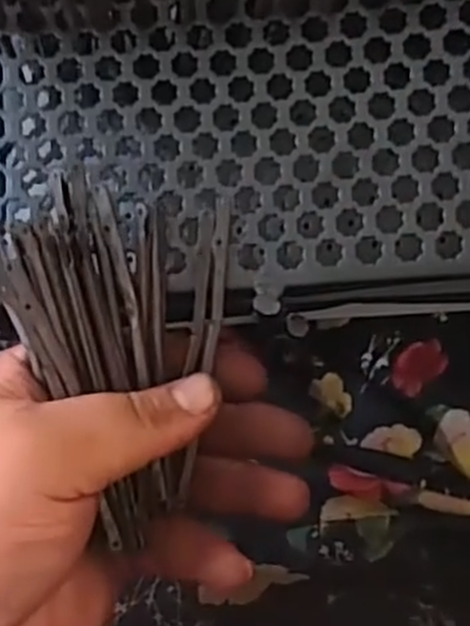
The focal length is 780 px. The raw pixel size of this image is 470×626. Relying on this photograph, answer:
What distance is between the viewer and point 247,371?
0.25m

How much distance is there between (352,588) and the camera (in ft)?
0.96

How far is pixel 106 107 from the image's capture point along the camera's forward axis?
24.7cm

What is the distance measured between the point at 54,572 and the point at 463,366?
237 mm

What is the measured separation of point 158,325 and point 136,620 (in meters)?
0.12

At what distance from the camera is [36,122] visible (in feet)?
0.81

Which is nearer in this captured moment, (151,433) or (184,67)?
(151,433)

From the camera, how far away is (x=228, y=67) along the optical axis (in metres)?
0.25

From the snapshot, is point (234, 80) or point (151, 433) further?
point (234, 80)

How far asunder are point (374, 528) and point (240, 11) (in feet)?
0.69

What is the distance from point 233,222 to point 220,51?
56mm

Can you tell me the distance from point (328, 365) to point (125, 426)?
221 millimetres

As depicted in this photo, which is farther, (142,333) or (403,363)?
(403,363)

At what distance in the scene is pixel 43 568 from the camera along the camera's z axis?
0.20 meters

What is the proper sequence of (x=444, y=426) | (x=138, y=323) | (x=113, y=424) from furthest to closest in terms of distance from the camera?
(x=444, y=426), (x=138, y=323), (x=113, y=424)

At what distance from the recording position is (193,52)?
0.829ft

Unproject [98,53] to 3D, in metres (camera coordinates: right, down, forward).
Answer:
(-0.043, -0.081, 0.251)

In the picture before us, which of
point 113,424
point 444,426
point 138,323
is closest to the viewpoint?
point 113,424

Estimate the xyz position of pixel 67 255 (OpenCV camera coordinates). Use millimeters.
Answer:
(-49, -16, 226)

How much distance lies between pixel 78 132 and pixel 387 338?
222 mm

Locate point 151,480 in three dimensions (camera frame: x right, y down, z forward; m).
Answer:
(-0.026, 0.053, 0.240)

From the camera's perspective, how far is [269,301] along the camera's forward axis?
0.790ft

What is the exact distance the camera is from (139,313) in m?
0.24
